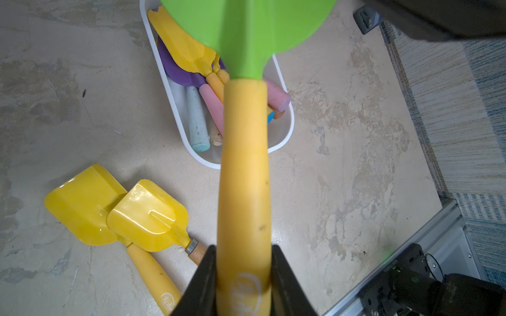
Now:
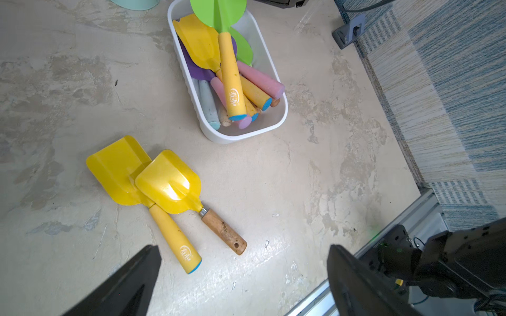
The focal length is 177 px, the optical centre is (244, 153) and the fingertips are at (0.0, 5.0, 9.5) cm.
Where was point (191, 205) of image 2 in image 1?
[176, 239]
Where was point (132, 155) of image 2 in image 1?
[105, 186]
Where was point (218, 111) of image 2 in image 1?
[208, 128]
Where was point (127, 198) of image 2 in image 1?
[99, 237]
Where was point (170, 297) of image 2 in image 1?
out of view
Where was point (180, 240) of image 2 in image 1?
[161, 286]
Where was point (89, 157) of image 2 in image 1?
[50, 194]
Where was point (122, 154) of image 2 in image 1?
[91, 187]
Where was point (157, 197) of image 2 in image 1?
[135, 235]
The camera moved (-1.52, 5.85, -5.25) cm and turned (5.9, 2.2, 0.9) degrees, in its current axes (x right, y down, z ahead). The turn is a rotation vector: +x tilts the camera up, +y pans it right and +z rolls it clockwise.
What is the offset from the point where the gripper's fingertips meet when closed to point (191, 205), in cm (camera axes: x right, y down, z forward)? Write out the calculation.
Match in image 1: (176, 239)
Lens distortion: small
Corrected for the turn = (176, 239) rotated by (-5.9, -2.2, -0.9) degrees = (165, 266)
Shift in y = 266 − 205 = 61 px
Pixels from centre = 266 − 153 = 113 px
Depth = (focal length × move down − pixels from centre × move ahead) ÷ shift = (177 × 5.85 − 113 × (-5.25)) ÷ 61 = (1035.45 − (-593.25)) ÷ 61 = 1628.7 ÷ 61 = 26.7 cm
Right of the camera ≈ -8.0 cm
Down from the camera ≈ 7.3 cm
From the fingertips = (right, down, depth) − fingertips = (-8.0, 7.3, 26.7) − (0.0, 5.0, 9.5) = (-8.0, 2.3, 17.2) cm
Would closing now pinch that exact spot? no
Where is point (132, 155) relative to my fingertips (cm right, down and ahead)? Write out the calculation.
Match in image 1: (105, 186)
Lens distortion: small
Corrected for the turn = (105, 186) rotated by (-5.9, -2.2, -0.9) degrees = (90, 209)
Shift in y = 209 − 155 = 54 px
Pixels from centre = 209 − 153 = 56 px
Depth = (focal length × move down − pixels from centre × move ahead) ÷ shift = (177 × 5.85 − 56 × (-5.25)) ÷ 54 = (1035.45 − (-294)) ÷ 54 = 1329.45 ÷ 54 = 24.6 cm
Right of the camera = (x − centre x) × depth ÷ focal length = (132 − 244) × 24.6 ÷ 177 = -15.6 cm
Down from the camera = (y − centre y) × depth ÷ focal length = (155 − 153) × 24.6 ÷ 177 = 0.3 cm
From the fingertips = (right, down, depth) − fingertips = (-15.6, 0.3, 24.6) − (0.0, 5.0, 9.5) = (-15.6, -4.7, 15.1) cm
Would closing now pinch that exact spot? no
